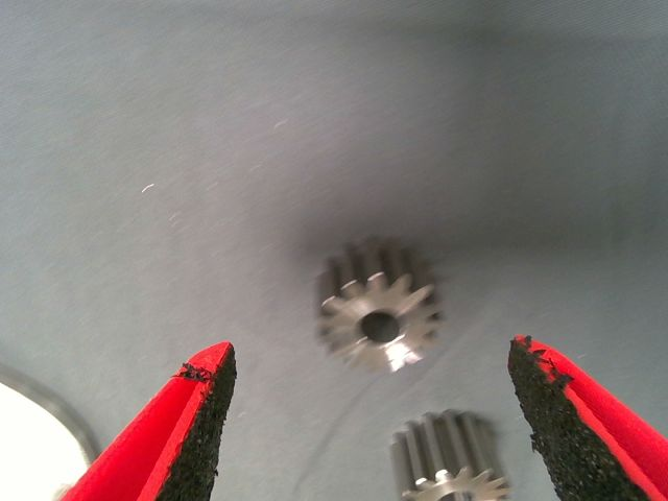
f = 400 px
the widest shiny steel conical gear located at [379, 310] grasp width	3.8 cm
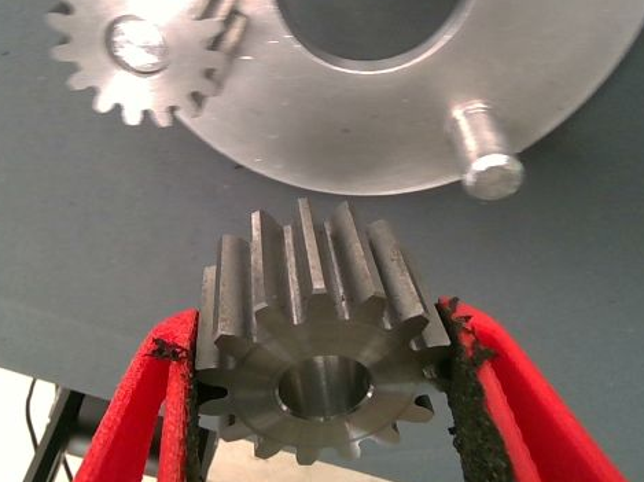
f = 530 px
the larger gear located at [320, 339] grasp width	4.1 cm
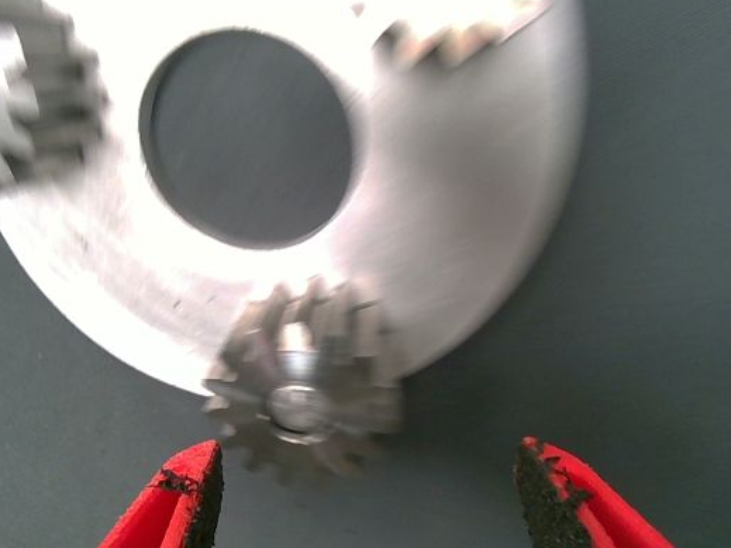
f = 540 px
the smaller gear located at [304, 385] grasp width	4.0 cm
